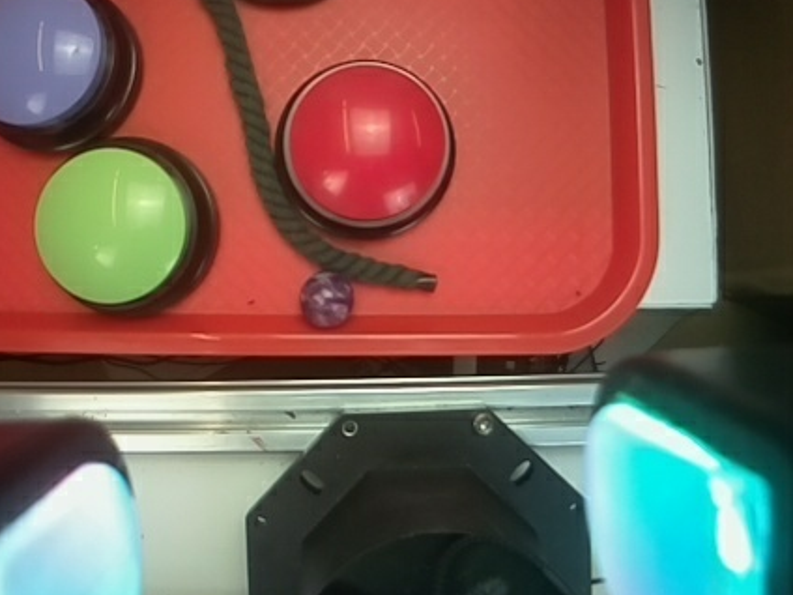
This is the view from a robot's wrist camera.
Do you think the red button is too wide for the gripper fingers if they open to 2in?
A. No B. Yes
B. Yes
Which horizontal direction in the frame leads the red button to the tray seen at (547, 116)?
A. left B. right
B. right
